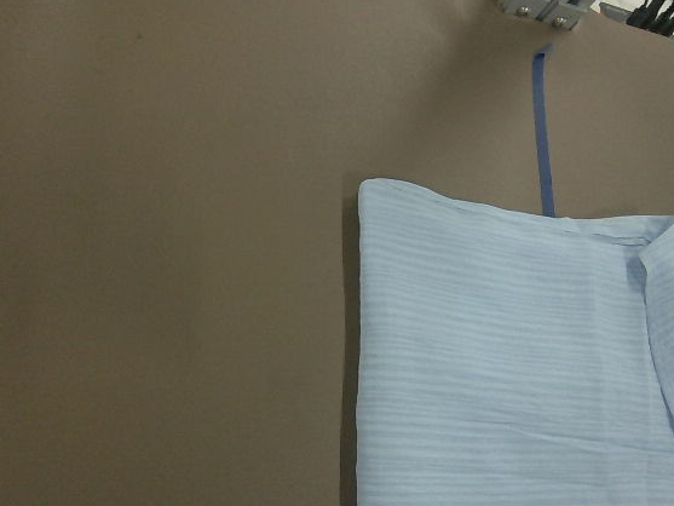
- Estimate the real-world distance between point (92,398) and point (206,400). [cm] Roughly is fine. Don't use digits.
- Five centimetres
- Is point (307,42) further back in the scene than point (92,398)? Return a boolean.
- True
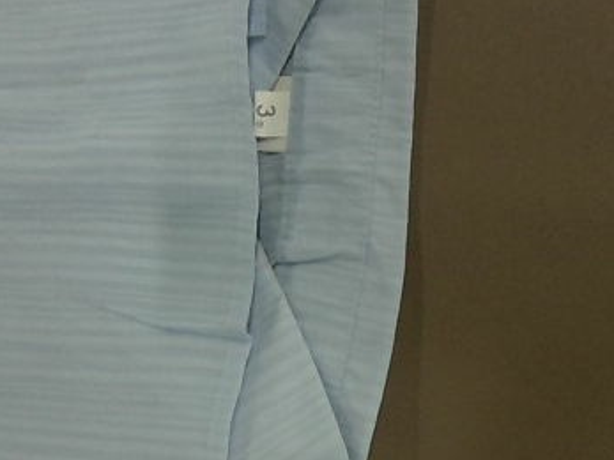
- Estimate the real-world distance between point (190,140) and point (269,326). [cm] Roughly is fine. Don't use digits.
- Seven centimetres
